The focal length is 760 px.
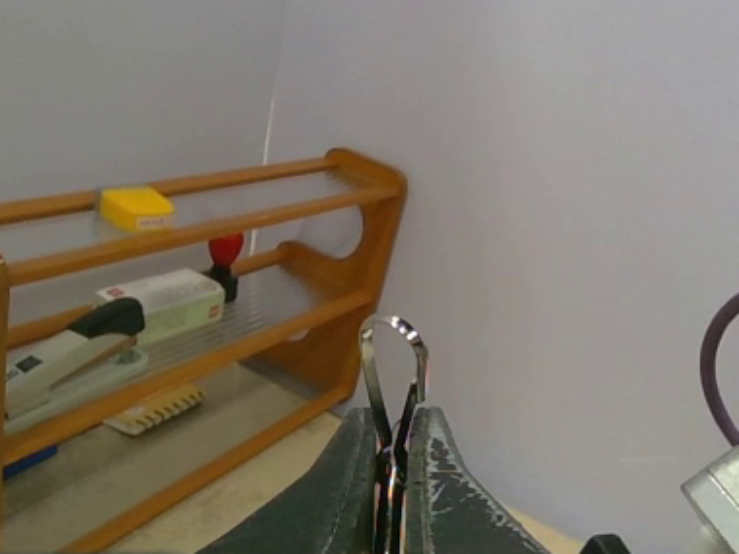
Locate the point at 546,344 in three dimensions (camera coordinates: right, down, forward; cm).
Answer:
(19.2, 7.3, 80.5)

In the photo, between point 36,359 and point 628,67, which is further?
point 628,67

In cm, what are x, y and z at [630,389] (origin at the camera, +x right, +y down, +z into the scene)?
(27.2, 11.7, 76.6)

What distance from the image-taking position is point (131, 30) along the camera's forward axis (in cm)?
72.7

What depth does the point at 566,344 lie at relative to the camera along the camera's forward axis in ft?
2.604

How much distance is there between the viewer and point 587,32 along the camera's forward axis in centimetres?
71.1

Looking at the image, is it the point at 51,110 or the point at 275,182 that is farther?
the point at 275,182

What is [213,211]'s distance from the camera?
683 millimetres

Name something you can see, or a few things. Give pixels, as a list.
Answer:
- thin wire ring (392, 346)

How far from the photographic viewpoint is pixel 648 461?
0.771 metres

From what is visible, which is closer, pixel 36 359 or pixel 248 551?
pixel 248 551

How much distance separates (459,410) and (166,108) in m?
0.460

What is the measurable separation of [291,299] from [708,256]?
1.474 feet

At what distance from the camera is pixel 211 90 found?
84.0cm

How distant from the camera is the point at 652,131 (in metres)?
0.699

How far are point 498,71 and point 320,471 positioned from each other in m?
0.716

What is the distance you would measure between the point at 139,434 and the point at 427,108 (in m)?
0.461

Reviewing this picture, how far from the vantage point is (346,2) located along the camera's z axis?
2.775ft
